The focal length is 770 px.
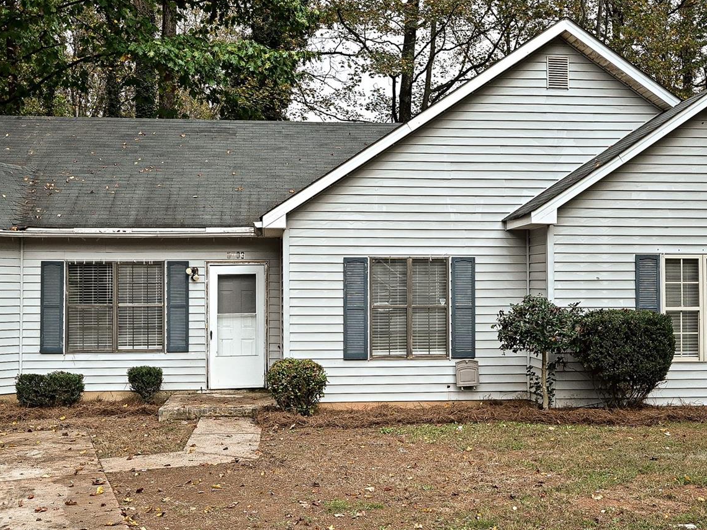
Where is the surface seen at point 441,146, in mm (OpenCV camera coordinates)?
(1355, -1827, 11857)

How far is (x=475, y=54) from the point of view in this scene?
990 inches

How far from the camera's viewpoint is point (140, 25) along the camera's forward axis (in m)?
18.9

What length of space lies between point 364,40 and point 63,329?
15.8 m

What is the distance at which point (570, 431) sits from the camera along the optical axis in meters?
9.80

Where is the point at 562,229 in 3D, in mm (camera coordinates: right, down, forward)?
(2998, -512, 11008)

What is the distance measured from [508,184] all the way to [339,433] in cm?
477

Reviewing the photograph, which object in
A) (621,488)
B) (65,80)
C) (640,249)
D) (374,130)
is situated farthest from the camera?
(65,80)

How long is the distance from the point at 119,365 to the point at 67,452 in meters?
3.52

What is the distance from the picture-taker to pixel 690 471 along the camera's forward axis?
25.1 ft

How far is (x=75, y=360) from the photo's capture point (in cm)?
1258

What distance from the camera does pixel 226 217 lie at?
12916 millimetres

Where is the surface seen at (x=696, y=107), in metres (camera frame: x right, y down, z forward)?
(4.84, -2.23, 10.82)

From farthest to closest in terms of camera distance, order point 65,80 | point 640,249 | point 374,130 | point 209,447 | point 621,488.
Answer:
point 65,80 > point 374,130 > point 640,249 > point 209,447 > point 621,488

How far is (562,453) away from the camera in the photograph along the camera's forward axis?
28.1 feet

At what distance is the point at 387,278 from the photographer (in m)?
11.7

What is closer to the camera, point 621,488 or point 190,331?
point 621,488

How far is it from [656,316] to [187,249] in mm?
7397

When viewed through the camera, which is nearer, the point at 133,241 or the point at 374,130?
the point at 133,241

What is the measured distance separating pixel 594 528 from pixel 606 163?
619 cm

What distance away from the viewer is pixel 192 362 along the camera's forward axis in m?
12.9

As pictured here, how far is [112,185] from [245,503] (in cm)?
822

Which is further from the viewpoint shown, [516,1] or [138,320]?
[516,1]
